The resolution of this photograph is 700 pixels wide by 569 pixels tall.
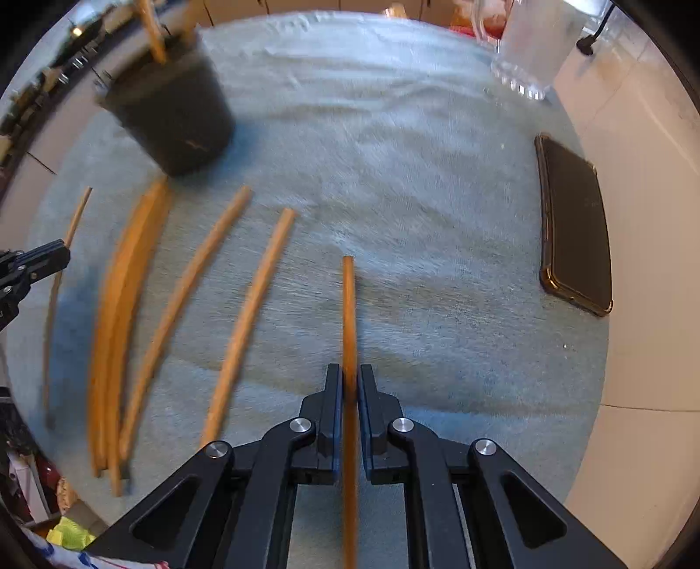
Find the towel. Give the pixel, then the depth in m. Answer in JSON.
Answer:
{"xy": [415, 197], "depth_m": 0.157}

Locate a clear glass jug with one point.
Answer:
(533, 43)

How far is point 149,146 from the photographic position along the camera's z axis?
0.391ft

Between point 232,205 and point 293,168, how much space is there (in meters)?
0.048

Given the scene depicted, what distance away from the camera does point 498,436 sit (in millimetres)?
129

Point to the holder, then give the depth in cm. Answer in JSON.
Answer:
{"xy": [175, 118], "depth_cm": 10.5}

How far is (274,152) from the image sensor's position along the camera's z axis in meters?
0.166

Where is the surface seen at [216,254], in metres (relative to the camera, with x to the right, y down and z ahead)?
(-0.080, -0.030, 0.152)

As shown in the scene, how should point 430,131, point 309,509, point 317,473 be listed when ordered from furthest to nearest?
point 430,131
point 309,509
point 317,473

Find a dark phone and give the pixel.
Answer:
[573,223]

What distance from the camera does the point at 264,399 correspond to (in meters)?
0.136

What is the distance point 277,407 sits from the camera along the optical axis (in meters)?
0.135

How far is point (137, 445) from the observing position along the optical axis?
127 millimetres

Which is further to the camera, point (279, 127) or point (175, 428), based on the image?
point (279, 127)

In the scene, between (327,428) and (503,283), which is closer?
(327,428)

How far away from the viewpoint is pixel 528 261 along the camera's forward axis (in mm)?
149

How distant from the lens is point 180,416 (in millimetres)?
133

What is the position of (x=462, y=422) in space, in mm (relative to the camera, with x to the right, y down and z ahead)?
(67, 68, 132)

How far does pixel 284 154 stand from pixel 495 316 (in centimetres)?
17.5

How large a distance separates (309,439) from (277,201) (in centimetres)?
13.9

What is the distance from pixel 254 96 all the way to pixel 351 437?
272 millimetres
